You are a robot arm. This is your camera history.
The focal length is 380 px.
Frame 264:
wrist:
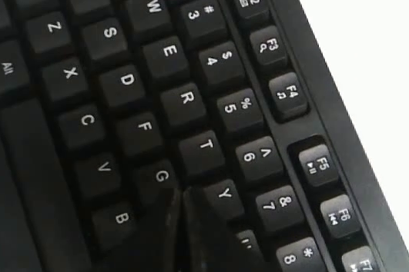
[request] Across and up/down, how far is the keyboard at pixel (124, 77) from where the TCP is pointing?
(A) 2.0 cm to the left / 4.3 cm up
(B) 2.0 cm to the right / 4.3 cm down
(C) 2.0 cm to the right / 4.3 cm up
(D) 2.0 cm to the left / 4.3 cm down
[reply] (A) 2.0 cm to the left / 4.3 cm up
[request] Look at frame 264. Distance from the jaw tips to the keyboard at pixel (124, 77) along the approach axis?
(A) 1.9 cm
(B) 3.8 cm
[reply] (B) 3.8 cm
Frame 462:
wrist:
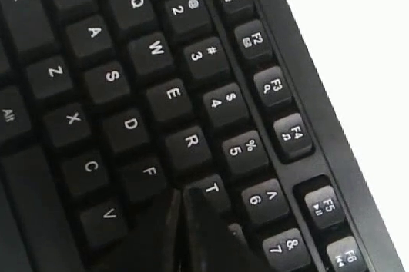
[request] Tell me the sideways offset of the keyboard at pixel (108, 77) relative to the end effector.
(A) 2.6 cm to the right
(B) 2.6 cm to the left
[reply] (B) 2.6 cm to the left
